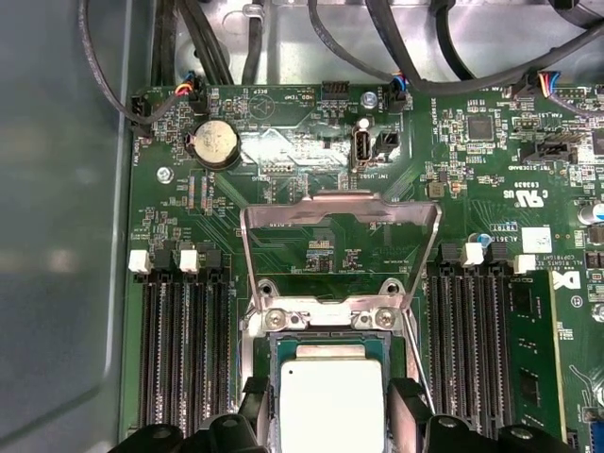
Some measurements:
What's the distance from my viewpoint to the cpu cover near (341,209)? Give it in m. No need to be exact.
Depth: 0.17 m.
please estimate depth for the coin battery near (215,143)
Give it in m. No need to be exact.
Roughly 0.17 m.
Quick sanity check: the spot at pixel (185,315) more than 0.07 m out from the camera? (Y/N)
Y.
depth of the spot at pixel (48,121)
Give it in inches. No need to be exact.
Approximately 5 in.
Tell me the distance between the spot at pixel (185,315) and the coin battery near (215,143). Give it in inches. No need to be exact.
About 3 in, straight-line.
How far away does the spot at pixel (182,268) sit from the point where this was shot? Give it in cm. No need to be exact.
I'd say 15 cm.
